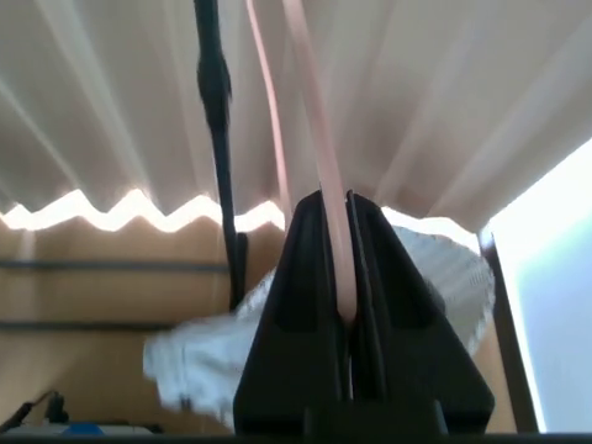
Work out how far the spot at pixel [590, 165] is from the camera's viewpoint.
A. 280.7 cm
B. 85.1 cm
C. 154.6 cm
B.
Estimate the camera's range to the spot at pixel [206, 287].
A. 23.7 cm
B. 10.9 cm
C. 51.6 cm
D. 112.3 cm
D.
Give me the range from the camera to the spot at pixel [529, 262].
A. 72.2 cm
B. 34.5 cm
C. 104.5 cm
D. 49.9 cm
C.
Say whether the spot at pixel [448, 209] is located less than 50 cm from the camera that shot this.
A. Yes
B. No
B.
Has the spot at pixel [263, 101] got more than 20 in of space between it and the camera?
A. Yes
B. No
A.
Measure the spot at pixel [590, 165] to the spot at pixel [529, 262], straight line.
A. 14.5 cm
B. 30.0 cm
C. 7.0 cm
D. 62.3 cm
B.
